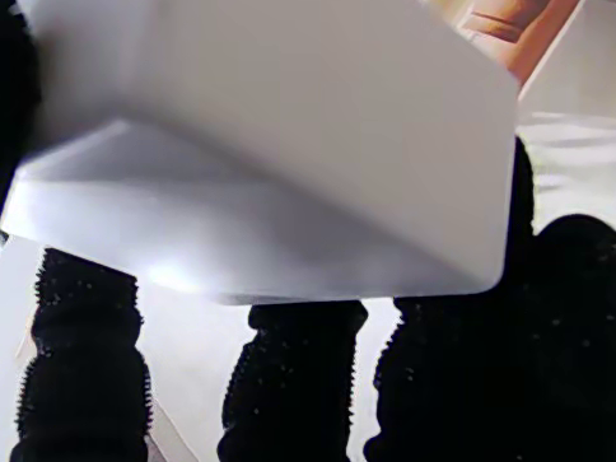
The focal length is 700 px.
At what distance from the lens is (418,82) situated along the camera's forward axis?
96mm

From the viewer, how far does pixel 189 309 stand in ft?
2.732

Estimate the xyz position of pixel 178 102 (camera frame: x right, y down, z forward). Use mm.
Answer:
(-13, -13, 71)

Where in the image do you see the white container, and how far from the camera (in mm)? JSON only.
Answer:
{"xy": [262, 113], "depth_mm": 78}

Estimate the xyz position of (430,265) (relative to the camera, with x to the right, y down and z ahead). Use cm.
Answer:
(1.6, 0.5, 9.9)

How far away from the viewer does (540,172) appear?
0.669 meters

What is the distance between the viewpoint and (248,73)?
3.03 inches

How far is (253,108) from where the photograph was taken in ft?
0.254

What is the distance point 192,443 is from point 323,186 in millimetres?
739

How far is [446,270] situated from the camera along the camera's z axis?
100mm

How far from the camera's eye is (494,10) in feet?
2.414

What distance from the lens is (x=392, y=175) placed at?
0.300ft
